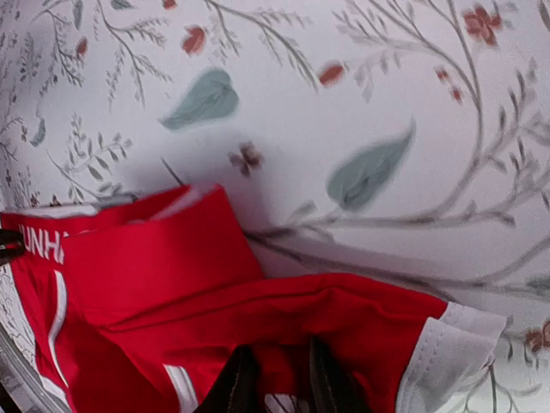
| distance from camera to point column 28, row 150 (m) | 0.147 |
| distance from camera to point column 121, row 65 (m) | 0.106 |
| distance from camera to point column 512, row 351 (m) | 0.071 |
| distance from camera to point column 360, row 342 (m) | 0.082 |
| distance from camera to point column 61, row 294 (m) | 0.148 |
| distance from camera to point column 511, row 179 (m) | 0.066 |
